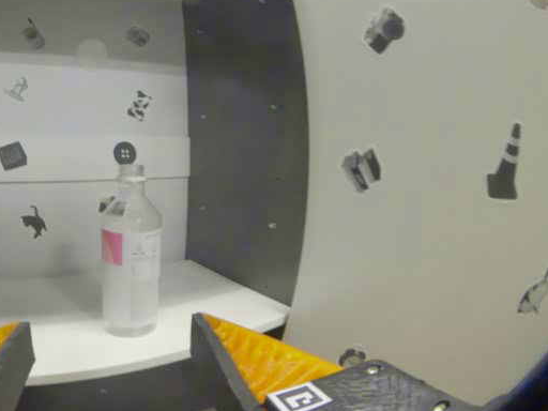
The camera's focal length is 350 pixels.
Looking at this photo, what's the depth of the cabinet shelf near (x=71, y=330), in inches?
3.8 inches
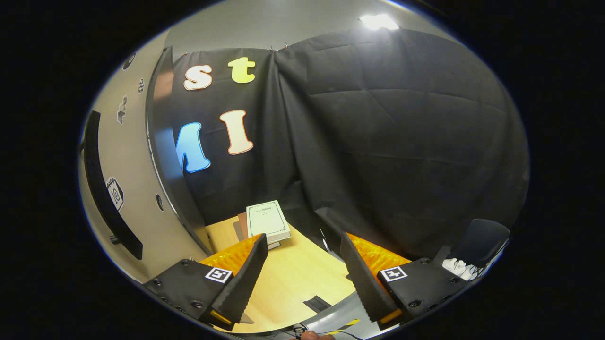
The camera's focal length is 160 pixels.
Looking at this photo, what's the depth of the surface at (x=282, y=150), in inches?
36.2 inches
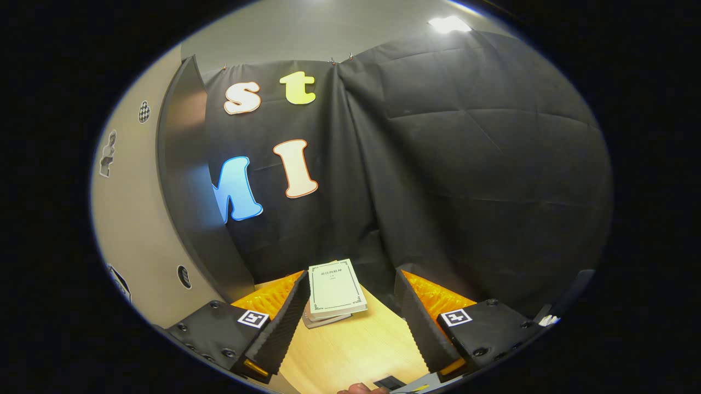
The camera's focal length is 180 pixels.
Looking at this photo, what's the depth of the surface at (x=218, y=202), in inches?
22.7 inches
